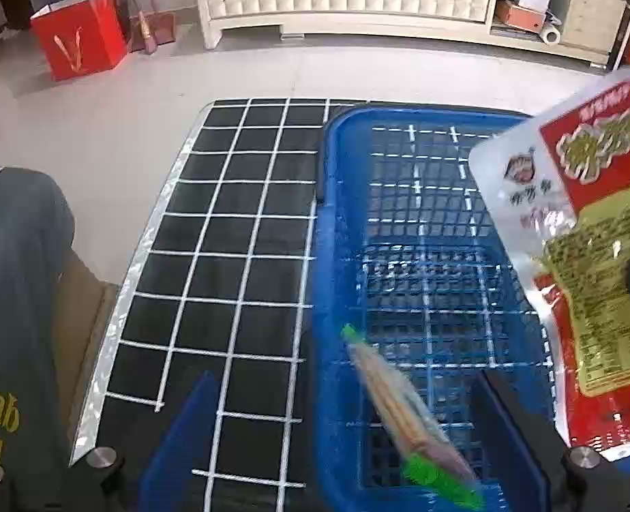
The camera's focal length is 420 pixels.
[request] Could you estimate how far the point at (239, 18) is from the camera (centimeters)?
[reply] 143.0 cm.
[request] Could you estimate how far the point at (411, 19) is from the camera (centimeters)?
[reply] 137.2 cm.
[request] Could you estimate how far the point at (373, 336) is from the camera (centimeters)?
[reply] 31.4 cm.
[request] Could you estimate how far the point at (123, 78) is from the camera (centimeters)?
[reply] 147.2 cm.
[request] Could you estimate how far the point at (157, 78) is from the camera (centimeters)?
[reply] 142.8 cm.
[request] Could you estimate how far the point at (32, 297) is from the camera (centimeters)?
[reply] 47.5 cm.
